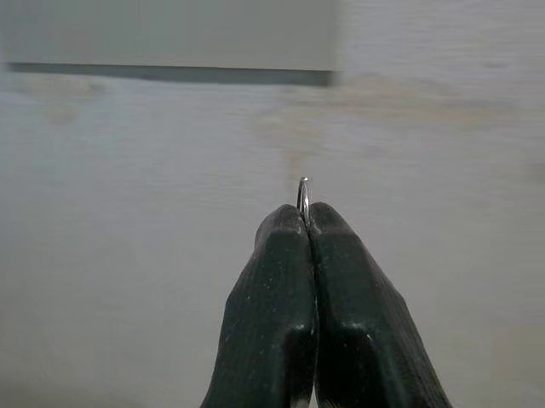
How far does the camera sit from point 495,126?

The depth at point 495,126 is 24.7 cm.

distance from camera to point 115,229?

Point 115,229 has a depth from the camera of 37.8 cm.

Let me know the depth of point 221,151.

Seen from the camera, point 221,151 lies at a depth of 30.5 cm.

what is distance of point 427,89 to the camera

Point 427,89 sits 24.7 cm from the camera.

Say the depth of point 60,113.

Point 60,113 has a depth from the camera of 33.0 cm.

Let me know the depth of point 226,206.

The distance between the lens and point 226,206 is 32.8 cm.

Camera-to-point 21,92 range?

Point 21,92 sits 33.0 cm from the camera.

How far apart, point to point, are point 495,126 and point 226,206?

Point 495,126 and point 226,206 are 22.6 cm apart.

